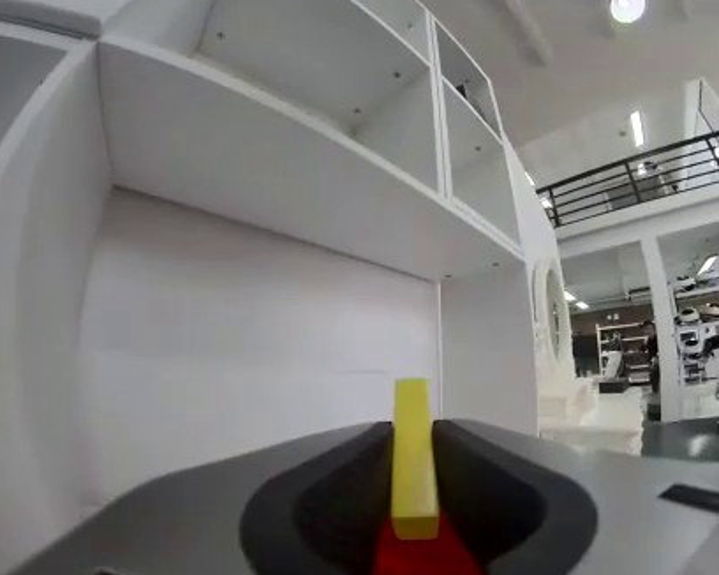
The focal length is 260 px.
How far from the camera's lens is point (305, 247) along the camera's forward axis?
1.434 ft

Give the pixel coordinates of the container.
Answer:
(411, 568)

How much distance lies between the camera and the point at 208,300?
1.097 ft

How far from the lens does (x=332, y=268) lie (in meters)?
0.460

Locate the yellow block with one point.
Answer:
[415,457]

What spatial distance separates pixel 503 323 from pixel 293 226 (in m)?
0.443

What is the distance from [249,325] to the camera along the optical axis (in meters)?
0.360

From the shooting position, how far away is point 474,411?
50.4 centimetres

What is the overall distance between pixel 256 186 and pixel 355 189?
0.376 ft

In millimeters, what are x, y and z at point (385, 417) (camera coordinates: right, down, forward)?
(44, 239, 456)

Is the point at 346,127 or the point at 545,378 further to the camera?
the point at 545,378

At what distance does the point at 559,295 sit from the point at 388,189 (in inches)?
63.22

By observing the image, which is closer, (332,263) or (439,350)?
(332,263)

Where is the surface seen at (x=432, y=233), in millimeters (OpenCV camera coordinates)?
(109, -82, 386)

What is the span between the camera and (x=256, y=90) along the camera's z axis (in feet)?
0.593

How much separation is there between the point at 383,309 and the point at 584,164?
4.040m

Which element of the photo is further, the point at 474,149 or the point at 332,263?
the point at 474,149

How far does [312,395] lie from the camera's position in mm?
391

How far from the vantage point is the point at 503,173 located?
1.778 feet
